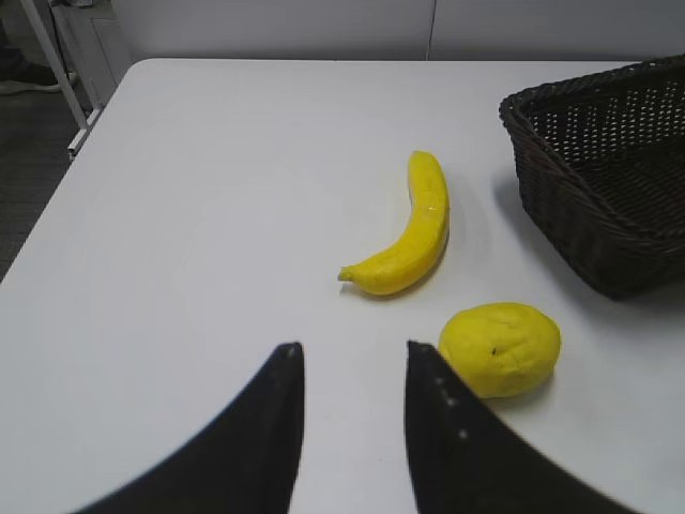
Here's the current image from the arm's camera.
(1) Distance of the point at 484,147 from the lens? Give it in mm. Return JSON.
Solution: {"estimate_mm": 567}
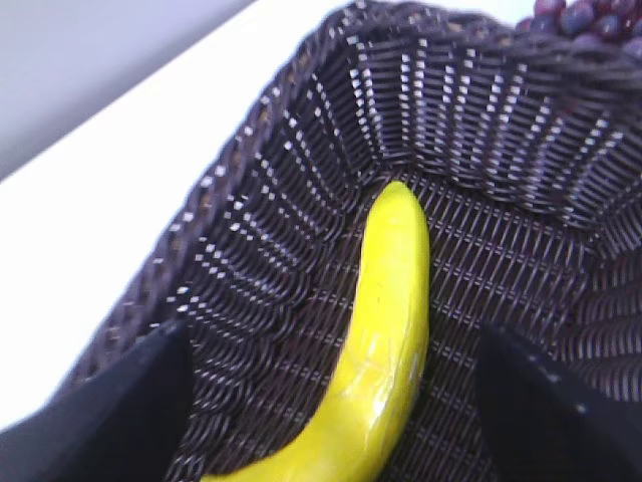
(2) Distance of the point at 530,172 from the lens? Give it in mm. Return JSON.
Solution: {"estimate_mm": 261}
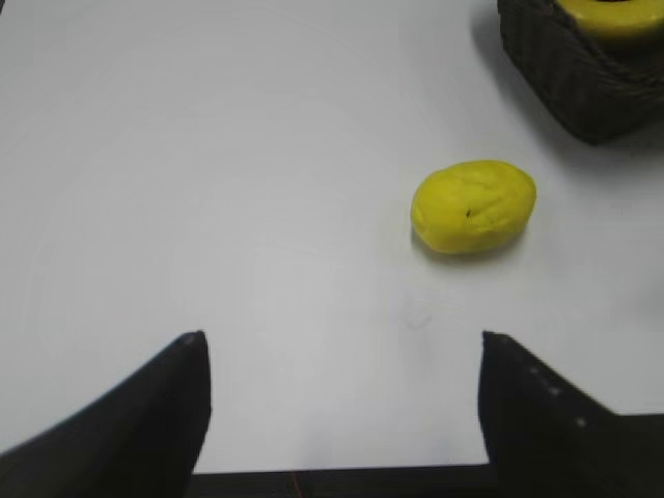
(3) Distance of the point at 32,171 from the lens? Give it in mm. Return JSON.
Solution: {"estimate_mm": 402}
